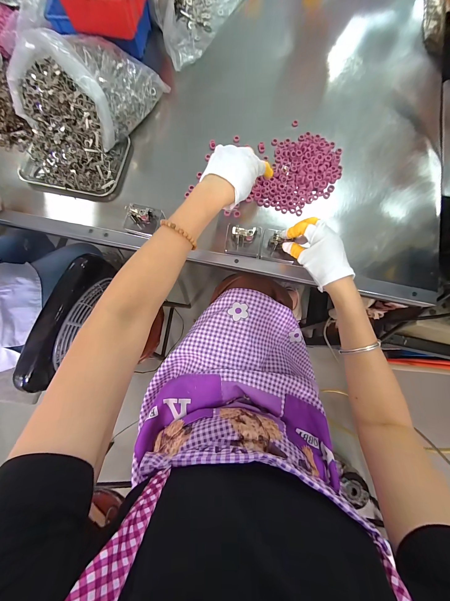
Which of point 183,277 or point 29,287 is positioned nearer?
point 29,287

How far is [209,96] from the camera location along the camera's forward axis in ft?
1.83

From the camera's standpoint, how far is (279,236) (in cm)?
39.7

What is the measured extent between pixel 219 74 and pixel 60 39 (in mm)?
322

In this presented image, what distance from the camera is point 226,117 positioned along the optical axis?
0.58 meters

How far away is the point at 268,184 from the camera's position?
45.6 cm

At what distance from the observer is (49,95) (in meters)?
0.44

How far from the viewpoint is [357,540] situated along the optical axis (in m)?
0.19

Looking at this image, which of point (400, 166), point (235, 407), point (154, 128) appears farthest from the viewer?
point (154, 128)

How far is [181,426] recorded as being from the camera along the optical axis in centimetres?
40.4

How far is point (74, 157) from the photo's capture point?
0.46 meters

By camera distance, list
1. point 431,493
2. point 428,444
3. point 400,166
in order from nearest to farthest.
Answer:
point 431,493 → point 400,166 → point 428,444

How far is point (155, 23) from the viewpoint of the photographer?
540 mm

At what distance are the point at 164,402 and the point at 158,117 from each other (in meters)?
0.61

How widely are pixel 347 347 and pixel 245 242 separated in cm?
24.3

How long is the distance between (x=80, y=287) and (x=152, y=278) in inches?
11.06

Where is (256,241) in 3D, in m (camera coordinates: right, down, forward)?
(0.059, -0.109, 0.428)

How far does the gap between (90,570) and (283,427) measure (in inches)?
12.92

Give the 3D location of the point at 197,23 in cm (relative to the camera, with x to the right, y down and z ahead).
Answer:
(-6.5, -65.6, 55.2)

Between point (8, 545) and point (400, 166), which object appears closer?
point (8, 545)

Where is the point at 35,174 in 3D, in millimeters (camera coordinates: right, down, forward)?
(-388, -258, 478)

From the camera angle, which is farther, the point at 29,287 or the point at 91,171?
the point at 29,287

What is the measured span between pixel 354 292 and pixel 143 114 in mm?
543
